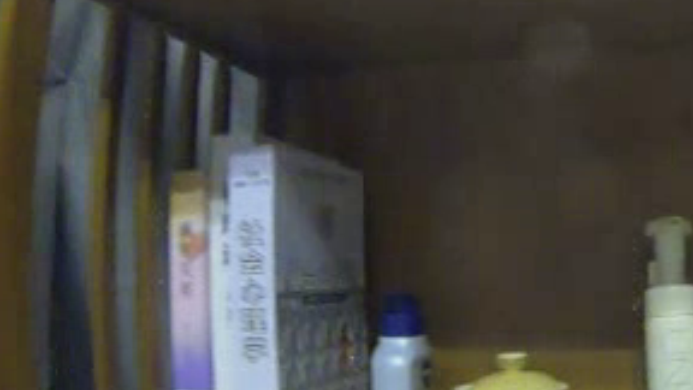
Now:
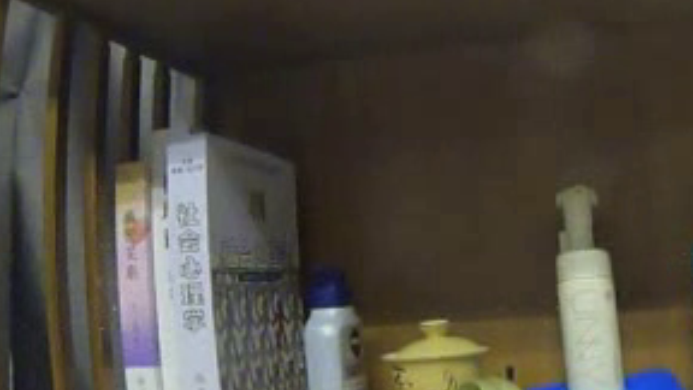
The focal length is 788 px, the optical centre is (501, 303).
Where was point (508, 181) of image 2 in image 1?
[592, 204]
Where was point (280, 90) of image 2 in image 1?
[350, 95]
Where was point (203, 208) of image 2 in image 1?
[268, 226]
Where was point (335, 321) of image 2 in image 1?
[405, 351]
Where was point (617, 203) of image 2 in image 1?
out of view
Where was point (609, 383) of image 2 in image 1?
out of view
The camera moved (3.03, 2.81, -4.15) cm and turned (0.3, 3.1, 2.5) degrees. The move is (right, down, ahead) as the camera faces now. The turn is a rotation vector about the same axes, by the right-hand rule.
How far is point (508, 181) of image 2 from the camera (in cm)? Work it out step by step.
Match in image 1: (592, 204)
Lens distortion: too large to triangulate
Estimated depth ≈ 68.9 cm
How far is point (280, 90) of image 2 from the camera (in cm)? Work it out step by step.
Match in image 1: (350, 95)
Lens distortion: too large to triangulate
Estimated depth ≈ 71.1 cm
